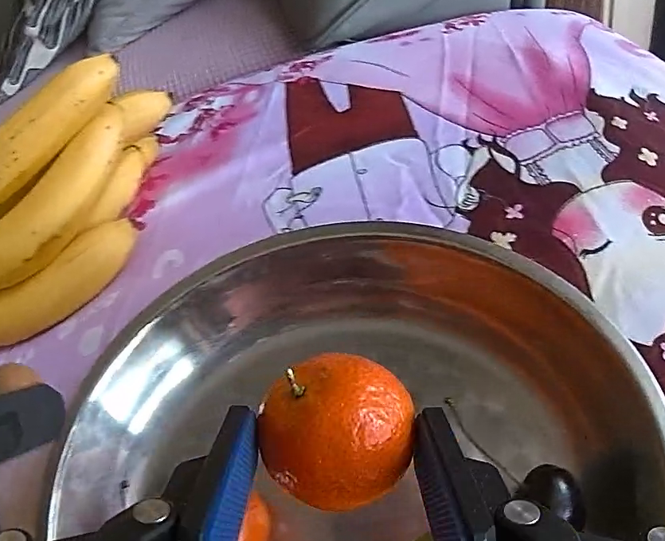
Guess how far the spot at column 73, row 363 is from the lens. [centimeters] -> That's 23.4 centimeters.
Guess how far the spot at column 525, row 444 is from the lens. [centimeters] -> That's 16.6 centimeters.
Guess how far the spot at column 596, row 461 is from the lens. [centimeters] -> That's 14.9 centimeters.
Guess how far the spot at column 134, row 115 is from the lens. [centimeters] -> That's 28.1 centimeters.
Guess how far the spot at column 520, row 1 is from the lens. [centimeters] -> That's 41.3 centimeters.
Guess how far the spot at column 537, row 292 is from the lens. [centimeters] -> That's 17.4 centimeters.
